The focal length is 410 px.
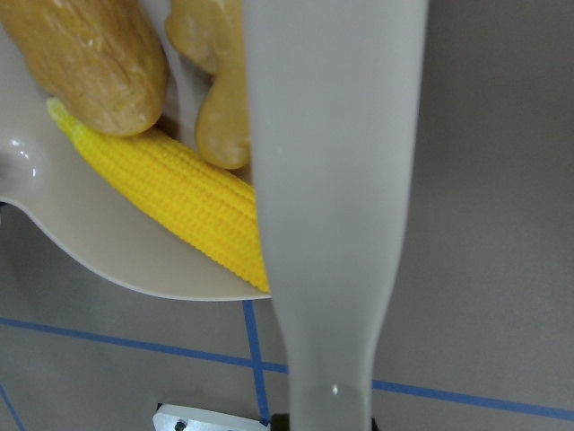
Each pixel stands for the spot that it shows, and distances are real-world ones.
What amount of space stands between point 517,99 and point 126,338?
410 mm

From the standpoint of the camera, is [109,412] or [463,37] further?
[109,412]

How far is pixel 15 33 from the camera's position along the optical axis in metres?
0.215

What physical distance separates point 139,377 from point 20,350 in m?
0.173

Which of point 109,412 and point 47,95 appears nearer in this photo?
point 47,95

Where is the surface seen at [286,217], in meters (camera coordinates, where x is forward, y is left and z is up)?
(0.110, 0.000, -0.001)

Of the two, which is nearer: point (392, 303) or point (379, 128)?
point (379, 128)

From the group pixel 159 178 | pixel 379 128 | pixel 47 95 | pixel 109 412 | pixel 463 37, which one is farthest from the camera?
pixel 109 412

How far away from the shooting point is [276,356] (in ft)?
1.245

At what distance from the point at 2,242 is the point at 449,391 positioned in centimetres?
44.9

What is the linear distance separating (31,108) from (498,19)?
0.287m

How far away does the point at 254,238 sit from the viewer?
243 mm

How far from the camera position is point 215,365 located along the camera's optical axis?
0.410 m

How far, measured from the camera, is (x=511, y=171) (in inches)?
9.82

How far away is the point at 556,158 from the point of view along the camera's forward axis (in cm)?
23.8

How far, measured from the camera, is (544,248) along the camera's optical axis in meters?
0.264

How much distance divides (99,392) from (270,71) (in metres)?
0.515

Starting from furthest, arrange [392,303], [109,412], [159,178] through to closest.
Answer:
[109,412], [392,303], [159,178]

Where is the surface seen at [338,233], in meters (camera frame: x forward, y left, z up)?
(0.108, -0.013, -0.005)

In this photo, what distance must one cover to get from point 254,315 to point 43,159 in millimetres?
204

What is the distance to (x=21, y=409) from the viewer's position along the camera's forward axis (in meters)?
0.575

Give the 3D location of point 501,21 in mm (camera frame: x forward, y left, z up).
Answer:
(216, -111, 101)

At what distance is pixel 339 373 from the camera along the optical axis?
0.120 m
